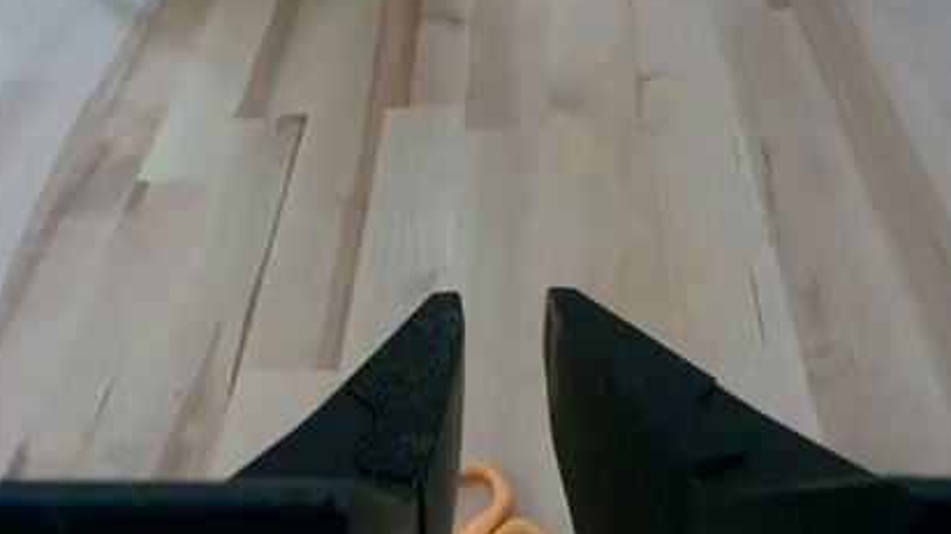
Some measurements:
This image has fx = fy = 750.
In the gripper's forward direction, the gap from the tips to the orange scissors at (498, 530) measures 98 millimetres.
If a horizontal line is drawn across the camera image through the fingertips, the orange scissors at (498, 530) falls below it.
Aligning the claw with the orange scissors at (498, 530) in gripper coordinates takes 11 millimetres to the right and 136 millimetres down.
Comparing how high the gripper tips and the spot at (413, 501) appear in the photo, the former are higher.
